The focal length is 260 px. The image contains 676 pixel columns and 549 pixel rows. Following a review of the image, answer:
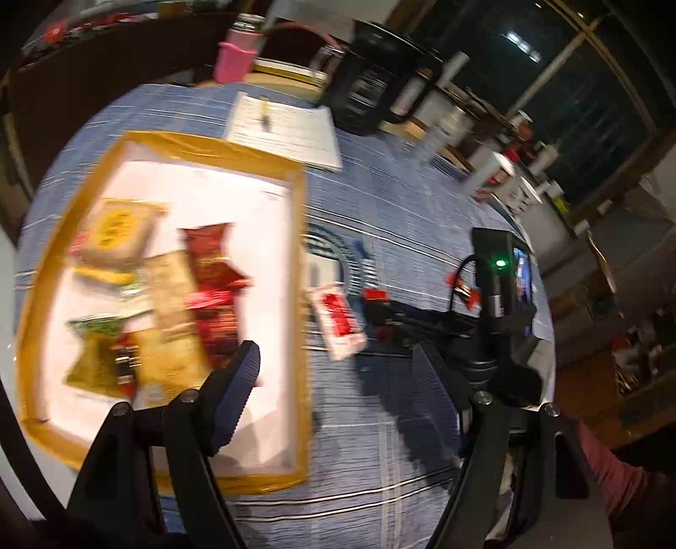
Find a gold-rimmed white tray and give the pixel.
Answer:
(297, 297)

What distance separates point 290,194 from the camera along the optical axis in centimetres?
29.2

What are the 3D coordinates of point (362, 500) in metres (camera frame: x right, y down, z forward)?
(0.024, 0.199, 0.168)

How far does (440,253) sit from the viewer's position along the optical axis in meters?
0.388

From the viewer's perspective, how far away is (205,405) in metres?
0.069

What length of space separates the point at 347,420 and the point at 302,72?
811 mm

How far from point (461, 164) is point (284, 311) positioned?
34.16 inches

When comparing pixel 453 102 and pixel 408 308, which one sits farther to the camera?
pixel 453 102

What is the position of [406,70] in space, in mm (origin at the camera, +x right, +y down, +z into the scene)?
(133, -389, 358)

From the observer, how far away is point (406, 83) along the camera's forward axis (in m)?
0.393

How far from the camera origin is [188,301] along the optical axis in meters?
0.172

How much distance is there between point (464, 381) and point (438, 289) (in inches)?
11.01

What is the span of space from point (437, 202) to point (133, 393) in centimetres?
53.0

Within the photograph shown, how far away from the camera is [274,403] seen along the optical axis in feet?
0.603

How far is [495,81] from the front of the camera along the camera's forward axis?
0.970 meters

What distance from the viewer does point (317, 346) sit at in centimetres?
22.7

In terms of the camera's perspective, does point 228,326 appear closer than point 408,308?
Yes

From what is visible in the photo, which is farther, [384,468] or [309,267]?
[309,267]
